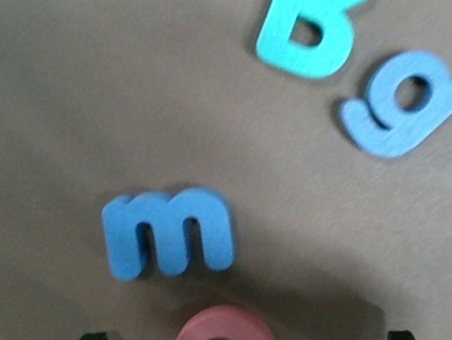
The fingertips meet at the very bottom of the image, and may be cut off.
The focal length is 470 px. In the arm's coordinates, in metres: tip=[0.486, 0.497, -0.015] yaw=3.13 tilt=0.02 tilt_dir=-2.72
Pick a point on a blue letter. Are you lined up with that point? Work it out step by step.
Blue letter: at (321, 4)
Spot straight below the gripper: (248, 338)
Gap right in the image ≈ 0.024 m
Gap up in the image ≈ 0.107 m
Image right, in the arm's axes = (cos(yaw), sin(yaw)) = (cos(3.13), sin(3.13)) = (-1.000, 0.012)
Image up, in the arm's axes = (-sin(yaw), cos(yaw)) = (-0.012, -1.000)
Move = gap right * image right + gap up * image up = 0.024 * (-1.000, 0.012) + 0.107 * (-0.012, -1.000) = (-0.025, -0.107) m
Goal = tip + move = (0.486, 0.497) + (-0.025, -0.107) = (0.461, 0.390) m
Length of the move = sqrt((-0.025)^2 + (-0.107)^2) = 0.110 m
Lined up (within 0.02 m)? 0.110 >= 0.02, so no
